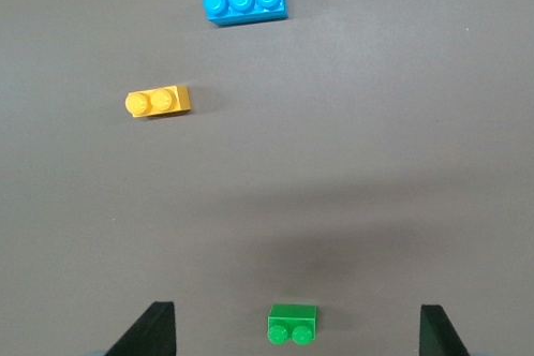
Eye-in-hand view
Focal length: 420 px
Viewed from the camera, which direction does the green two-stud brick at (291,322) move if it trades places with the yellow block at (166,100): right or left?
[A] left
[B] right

[A]

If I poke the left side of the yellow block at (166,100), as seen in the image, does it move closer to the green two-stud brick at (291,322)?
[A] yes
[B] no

[A]

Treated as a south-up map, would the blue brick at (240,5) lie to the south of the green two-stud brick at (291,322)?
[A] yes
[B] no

[A]

